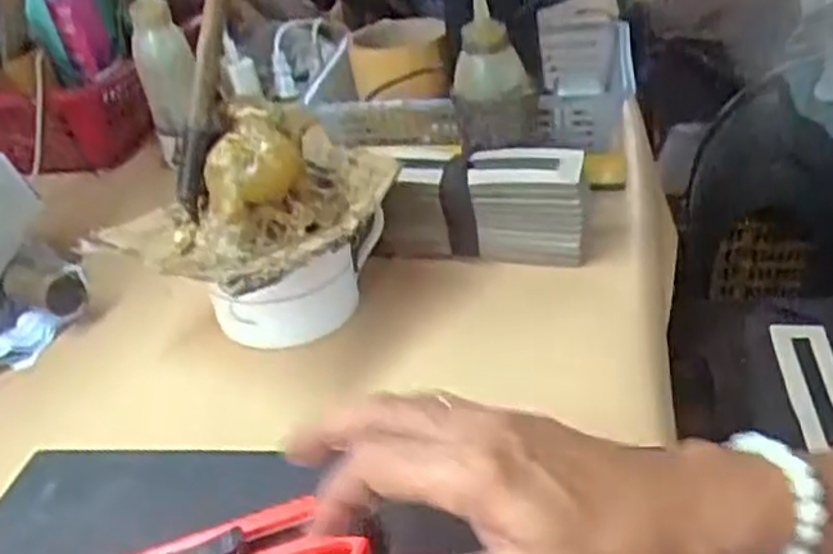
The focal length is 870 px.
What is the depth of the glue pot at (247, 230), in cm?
49.2
